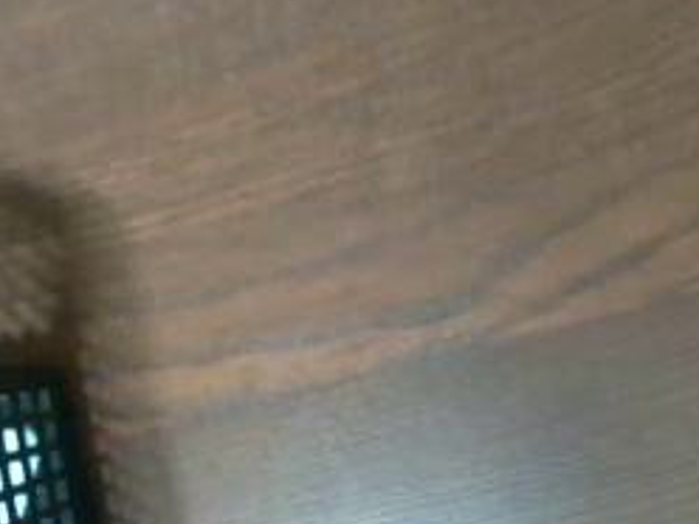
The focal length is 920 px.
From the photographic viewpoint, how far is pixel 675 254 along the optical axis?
34.6 cm

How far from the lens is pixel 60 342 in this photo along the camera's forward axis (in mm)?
410

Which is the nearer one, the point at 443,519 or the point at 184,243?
the point at 443,519

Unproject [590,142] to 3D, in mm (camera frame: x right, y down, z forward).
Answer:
(96, -47, 357)

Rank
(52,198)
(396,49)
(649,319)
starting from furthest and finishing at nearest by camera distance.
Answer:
(52,198) > (396,49) > (649,319)

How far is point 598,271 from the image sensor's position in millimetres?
353

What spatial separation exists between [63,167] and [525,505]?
243mm

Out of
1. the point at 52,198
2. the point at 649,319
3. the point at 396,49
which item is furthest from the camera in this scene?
the point at 52,198

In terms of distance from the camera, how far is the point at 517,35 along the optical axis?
0.366m

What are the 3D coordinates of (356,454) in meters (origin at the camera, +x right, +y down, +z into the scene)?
(0.004, 0.079, 0.374)

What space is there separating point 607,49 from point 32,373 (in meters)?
0.264

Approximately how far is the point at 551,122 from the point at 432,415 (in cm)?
12.7

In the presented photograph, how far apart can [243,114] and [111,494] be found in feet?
0.561

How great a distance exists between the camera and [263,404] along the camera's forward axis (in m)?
0.385

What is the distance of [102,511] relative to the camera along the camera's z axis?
1.316 ft

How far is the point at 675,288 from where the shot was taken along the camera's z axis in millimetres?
345

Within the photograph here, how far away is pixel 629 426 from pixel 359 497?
0.371 ft

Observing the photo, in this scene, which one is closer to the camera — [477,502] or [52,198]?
[477,502]

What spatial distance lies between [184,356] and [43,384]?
5.7cm

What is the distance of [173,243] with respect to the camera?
39.9 centimetres

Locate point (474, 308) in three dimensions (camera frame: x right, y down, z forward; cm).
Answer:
(5.1, 1.9, 36.5)

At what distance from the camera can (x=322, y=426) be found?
14.90 inches
